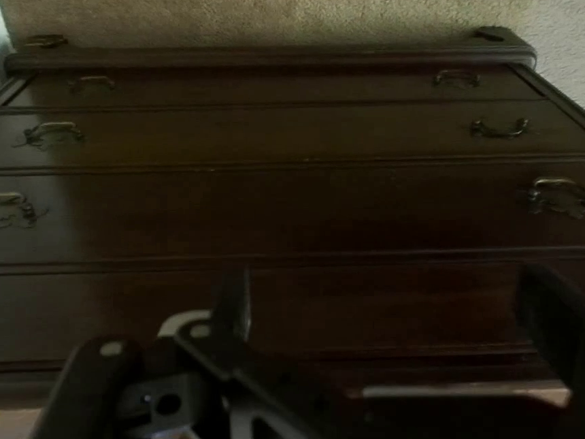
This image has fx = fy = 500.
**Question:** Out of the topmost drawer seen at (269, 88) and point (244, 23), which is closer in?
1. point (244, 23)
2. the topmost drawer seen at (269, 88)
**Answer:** 2

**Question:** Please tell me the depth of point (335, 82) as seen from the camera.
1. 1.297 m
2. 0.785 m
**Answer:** 2

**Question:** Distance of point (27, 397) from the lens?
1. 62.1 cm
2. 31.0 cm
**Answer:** 2

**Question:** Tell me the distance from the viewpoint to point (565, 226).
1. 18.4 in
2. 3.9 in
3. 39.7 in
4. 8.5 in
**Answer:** 1

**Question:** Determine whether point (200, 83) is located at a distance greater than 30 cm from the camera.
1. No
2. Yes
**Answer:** 2

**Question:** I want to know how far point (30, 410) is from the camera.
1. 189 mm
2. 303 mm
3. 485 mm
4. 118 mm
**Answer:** 2

